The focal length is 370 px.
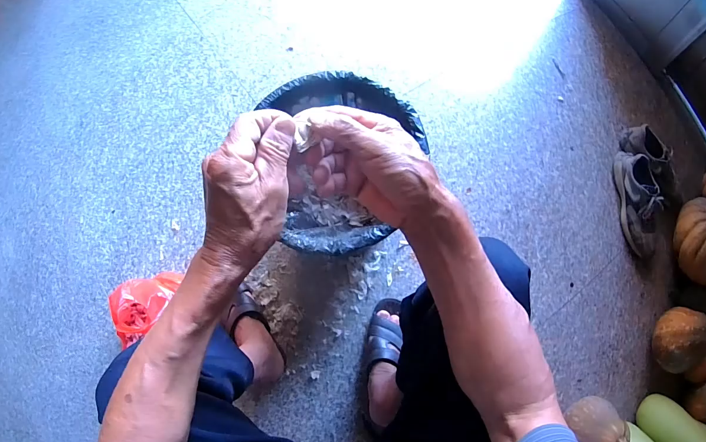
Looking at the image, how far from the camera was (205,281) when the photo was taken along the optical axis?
24.8cm

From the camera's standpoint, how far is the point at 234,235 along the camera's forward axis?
0.820 ft

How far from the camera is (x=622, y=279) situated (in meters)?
0.710

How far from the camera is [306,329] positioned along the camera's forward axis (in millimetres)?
735

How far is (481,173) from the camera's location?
30.52 inches

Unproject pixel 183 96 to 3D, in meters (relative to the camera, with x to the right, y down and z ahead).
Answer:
(-0.440, -0.345, 0.860)

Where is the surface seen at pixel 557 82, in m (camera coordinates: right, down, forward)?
(0.548, -0.383, 0.813)

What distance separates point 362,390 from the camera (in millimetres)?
687

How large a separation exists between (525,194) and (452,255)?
0.567 meters

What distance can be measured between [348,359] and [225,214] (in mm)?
563

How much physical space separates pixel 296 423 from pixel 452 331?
21.52 inches

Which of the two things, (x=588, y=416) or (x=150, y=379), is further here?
(x=588, y=416)

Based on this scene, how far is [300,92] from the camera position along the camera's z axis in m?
0.537

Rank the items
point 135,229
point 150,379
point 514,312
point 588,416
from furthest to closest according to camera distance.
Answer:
1. point 135,229
2. point 588,416
3. point 514,312
4. point 150,379

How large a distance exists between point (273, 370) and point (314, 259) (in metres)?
0.242

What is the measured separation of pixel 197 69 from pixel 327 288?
683 mm

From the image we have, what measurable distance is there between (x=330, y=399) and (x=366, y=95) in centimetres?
59.4

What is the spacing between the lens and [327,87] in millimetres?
543

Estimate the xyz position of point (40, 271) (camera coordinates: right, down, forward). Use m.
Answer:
(-0.951, 0.119, 0.802)

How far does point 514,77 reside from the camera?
817mm

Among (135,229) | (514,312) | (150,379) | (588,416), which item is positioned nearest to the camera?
(150,379)
